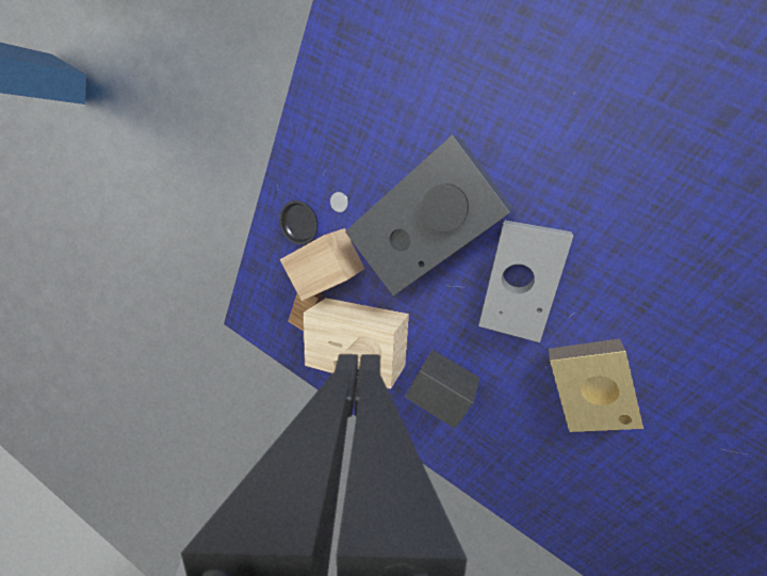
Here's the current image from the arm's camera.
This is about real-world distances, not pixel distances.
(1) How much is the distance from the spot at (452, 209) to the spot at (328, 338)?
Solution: about 22.5 cm
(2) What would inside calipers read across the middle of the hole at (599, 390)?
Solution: about 3.6 cm
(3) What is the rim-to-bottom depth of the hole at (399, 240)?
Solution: about 1.0 cm
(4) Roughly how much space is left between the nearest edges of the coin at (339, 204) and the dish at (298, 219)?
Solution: about 2.5 cm
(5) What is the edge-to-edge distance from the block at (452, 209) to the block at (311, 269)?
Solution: about 2.7 cm
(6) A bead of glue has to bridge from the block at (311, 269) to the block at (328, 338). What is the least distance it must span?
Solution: about 1.5 cm
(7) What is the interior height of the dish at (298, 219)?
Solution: about 0.7 cm
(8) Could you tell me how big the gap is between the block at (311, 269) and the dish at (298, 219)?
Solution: about 0.5 cm
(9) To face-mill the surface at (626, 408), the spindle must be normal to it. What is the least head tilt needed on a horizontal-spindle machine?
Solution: about 90 degrees
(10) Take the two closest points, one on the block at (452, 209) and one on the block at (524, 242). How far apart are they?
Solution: about 0.7 cm
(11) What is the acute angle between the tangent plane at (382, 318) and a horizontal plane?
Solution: about 90 degrees
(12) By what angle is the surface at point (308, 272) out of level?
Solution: about 0 degrees
